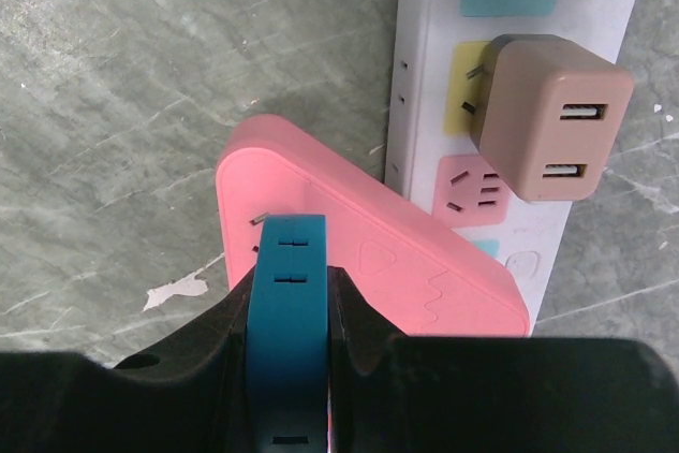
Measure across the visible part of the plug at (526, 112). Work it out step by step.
Real size ≈ 4.6 cm
Endpoints: (480, 95), (612, 144)
Apparent size = √((612 - 480)² + (144 - 95)²) = 141 px
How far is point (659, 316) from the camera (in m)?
0.31
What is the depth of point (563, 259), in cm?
26.2
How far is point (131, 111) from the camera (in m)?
0.18
